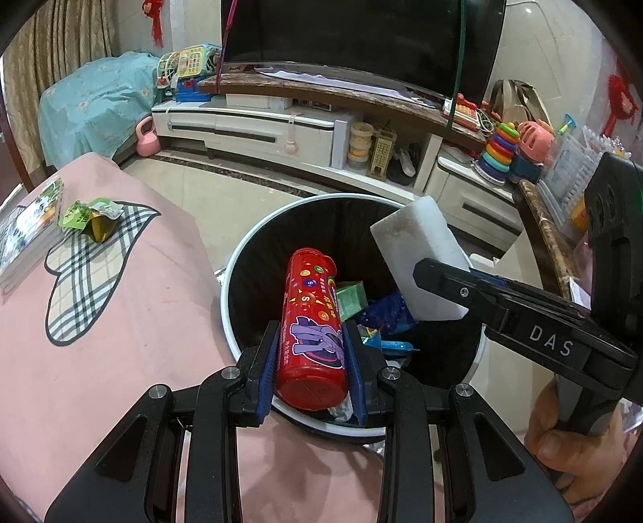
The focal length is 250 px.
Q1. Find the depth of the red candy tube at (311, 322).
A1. 3.9 inches

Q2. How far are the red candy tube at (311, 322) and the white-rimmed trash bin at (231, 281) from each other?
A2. 3.5 inches

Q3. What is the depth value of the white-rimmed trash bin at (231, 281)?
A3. 6.7 inches

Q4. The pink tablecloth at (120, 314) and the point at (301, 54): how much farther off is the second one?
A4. 24.9 inches

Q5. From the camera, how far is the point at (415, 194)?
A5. 36.4 inches

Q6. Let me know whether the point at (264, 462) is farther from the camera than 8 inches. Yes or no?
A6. no

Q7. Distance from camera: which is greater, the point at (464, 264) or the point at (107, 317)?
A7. the point at (107, 317)

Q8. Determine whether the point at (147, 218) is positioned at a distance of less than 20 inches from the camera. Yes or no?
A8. yes

